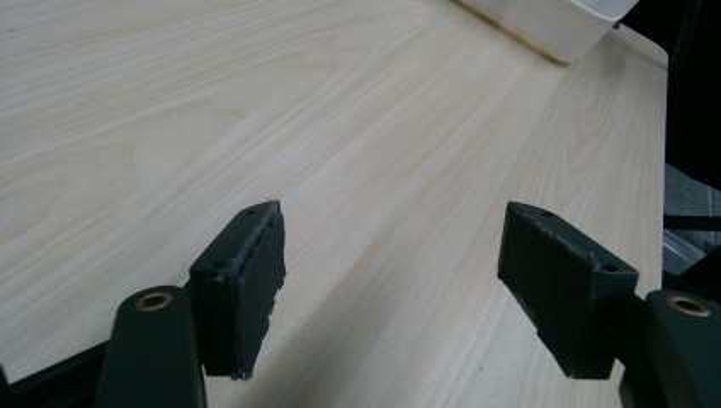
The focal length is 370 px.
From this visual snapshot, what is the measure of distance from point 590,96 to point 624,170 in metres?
0.095

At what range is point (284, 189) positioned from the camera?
6.77 inches

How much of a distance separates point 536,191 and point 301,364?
0.175m

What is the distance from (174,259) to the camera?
138mm

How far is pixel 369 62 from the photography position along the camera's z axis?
25.6 cm

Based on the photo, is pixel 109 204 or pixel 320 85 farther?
pixel 320 85

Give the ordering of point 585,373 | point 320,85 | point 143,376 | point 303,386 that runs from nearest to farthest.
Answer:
point 143,376
point 585,373
point 303,386
point 320,85

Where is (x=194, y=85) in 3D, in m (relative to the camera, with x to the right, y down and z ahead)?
(-0.087, -0.062, 0.193)

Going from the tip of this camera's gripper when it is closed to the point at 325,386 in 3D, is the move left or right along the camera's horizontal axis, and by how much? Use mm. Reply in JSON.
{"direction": "left", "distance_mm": 22}

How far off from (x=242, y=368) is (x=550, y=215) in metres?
0.079

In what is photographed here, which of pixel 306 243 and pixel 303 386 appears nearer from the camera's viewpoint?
pixel 303 386

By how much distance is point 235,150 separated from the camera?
0.579 feet

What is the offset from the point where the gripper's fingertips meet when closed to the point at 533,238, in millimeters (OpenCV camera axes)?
(31, 1, -26)

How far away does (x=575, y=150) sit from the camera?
0.883ft

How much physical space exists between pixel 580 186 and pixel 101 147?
27.3 centimetres

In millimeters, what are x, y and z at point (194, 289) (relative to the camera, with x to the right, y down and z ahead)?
(-31, 16, 69)

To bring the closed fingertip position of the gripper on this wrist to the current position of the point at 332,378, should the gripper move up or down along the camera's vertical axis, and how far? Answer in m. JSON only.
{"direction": "down", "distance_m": 0.054}

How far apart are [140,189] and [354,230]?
9.1cm

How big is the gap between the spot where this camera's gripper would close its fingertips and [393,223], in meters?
0.066

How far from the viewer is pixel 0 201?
0.132m

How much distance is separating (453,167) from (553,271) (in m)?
0.142

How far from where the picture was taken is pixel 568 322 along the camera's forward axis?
0.075m

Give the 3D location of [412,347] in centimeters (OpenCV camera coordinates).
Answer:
(2.0, 5.7, 14.6)

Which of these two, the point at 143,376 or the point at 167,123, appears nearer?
the point at 143,376

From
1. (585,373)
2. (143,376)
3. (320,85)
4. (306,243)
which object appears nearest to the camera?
(143,376)

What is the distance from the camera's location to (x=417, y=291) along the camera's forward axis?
0.161 meters

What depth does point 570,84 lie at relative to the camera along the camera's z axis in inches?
13.13
